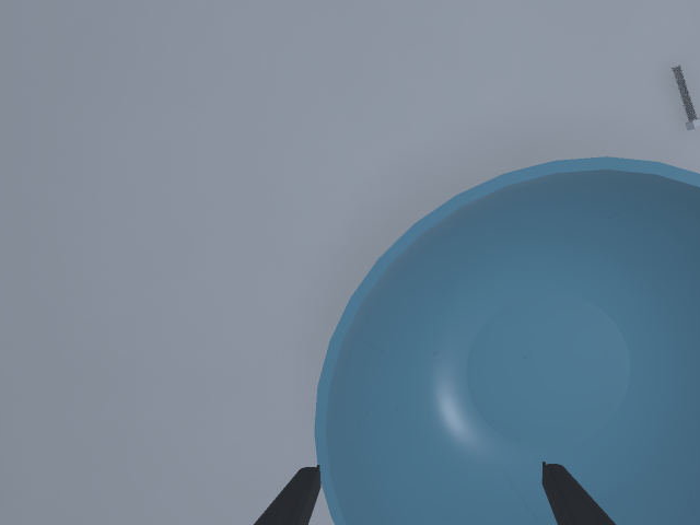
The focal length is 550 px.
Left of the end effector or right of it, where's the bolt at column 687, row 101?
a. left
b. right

b

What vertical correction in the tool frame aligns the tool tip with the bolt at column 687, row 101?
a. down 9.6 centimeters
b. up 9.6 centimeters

b

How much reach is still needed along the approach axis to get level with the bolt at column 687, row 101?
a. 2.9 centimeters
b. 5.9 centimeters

b

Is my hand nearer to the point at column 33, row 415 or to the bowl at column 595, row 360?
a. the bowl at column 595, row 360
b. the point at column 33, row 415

a

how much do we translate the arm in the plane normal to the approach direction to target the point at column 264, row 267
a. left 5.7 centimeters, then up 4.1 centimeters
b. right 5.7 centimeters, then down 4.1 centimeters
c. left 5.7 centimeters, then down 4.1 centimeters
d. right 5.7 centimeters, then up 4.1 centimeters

a

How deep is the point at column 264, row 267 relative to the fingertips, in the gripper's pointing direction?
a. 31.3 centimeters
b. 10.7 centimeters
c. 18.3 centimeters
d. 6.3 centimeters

d

